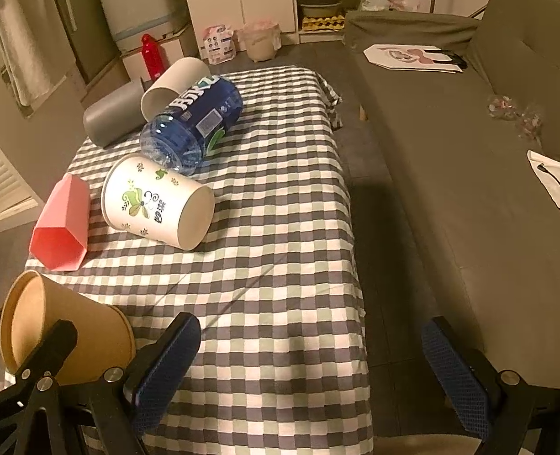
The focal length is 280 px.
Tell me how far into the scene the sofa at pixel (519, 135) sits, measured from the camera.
From the lens, the sofa at pixel (519, 135) is about 53.8 cm away.
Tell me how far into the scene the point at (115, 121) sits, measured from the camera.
From the lens, the point at (115, 121) is about 32.6 cm away.
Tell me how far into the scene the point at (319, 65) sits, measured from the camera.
From the lens, the point at (319, 65) is about 144.0 cm away.
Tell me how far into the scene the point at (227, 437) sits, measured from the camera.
From the lens, the point at (227, 437) is about 14.3 cm away.
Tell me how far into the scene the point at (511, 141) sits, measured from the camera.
From the lens, the point at (511, 141) is about 52.8 cm away.
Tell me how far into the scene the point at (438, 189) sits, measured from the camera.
From the lens, the point at (438, 189) is about 48.6 cm away.
